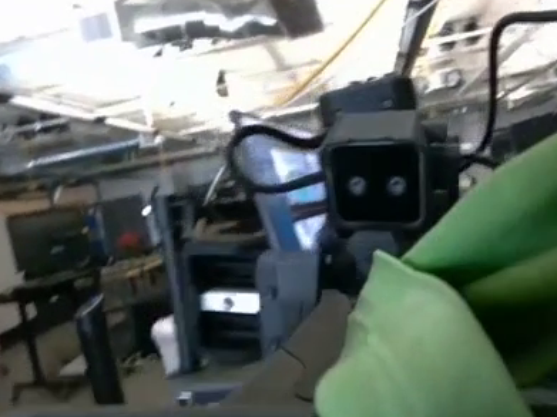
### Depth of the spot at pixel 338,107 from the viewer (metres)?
0.26 metres

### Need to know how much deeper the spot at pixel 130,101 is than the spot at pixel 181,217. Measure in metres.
3.59 metres

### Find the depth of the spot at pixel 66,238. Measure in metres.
3.94 metres

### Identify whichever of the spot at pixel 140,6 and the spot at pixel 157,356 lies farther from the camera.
the spot at pixel 157,356

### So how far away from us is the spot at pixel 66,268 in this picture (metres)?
3.93 metres

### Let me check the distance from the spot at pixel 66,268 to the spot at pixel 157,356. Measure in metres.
1.09 metres

